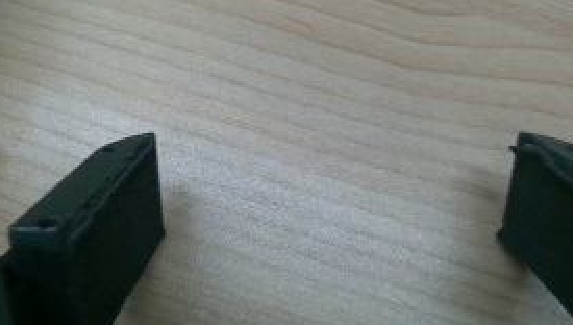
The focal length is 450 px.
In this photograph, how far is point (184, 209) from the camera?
0.11m

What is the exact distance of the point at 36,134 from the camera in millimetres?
113

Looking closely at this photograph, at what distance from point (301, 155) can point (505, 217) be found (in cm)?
4.8

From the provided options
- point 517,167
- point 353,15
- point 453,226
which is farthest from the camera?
point 353,15

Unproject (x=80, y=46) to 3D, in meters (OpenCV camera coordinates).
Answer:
(-0.056, -0.032, 0.122)

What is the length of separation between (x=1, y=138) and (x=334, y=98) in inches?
3.31

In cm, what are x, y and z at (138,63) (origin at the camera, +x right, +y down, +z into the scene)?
(-4.0, -2.7, 12.0)

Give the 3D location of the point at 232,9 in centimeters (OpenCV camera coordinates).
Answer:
(-1.5, -4.3, 12.5)

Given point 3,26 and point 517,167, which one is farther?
point 3,26

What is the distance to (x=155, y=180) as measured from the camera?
0.09 m

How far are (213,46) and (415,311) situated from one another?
8.2 cm

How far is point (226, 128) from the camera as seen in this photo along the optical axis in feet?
0.37

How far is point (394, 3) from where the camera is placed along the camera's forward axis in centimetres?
12.5

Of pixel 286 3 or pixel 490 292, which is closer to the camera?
pixel 490 292

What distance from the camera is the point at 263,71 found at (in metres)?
0.12

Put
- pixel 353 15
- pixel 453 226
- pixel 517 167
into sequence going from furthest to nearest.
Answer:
pixel 353 15 → pixel 453 226 → pixel 517 167

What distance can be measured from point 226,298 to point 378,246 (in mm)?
35

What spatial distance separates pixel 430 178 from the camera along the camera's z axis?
0.353ft

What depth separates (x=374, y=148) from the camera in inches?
4.35

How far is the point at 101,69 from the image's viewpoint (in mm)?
119

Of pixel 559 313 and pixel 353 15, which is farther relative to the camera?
pixel 353 15

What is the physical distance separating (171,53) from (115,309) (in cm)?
7.1
